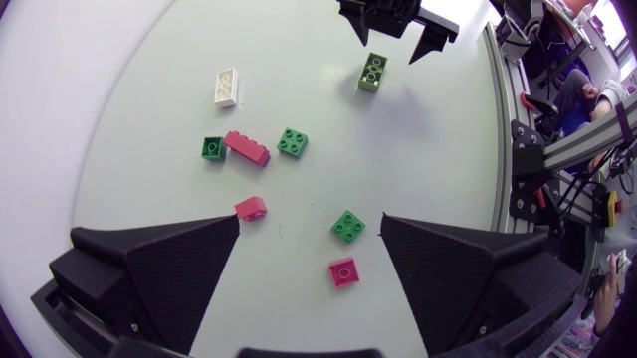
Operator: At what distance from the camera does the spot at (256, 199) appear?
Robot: around 27.7 cm
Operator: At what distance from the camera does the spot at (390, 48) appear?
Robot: around 35.0 cm
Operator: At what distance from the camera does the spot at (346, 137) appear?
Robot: around 31.4 cm
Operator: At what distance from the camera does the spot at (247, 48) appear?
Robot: around 38.0 cm
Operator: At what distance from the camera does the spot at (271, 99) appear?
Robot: around 34.3 cm
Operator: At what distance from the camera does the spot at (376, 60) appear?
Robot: around 31.9 cm
